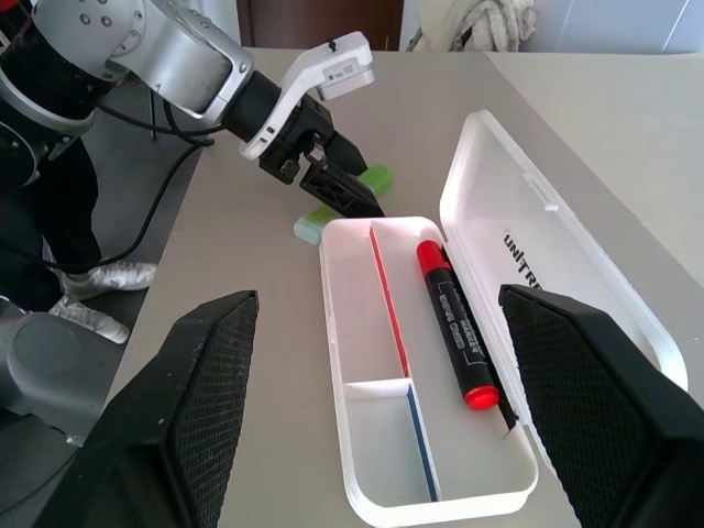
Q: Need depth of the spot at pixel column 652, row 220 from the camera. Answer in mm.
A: Around 368 millimetres.
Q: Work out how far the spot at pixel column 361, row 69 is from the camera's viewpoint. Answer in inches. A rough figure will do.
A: Around 12 inches.
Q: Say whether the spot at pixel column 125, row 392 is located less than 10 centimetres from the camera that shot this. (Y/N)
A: Y.
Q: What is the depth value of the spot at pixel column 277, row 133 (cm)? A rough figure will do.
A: Around 31 centimetres.
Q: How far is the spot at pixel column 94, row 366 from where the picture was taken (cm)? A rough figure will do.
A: Around 41 centimetres.
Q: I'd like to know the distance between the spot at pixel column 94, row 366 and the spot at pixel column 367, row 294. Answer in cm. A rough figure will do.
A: Around 29 centimetres.
